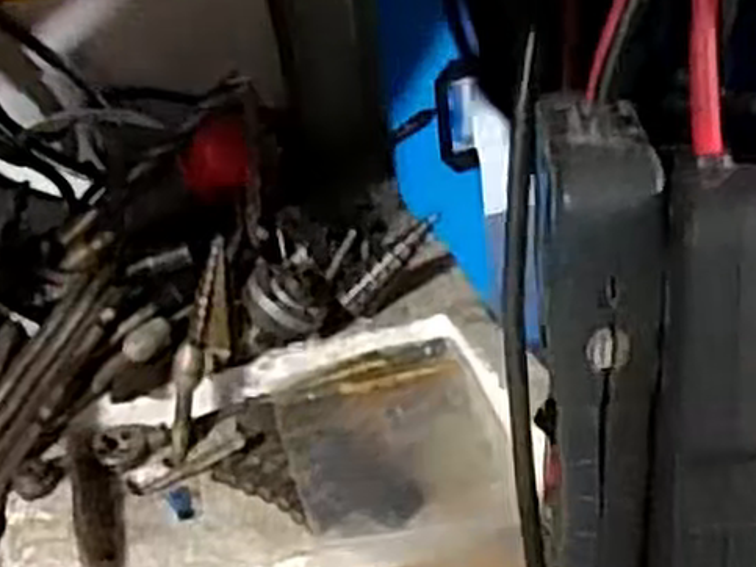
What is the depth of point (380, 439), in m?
0.374
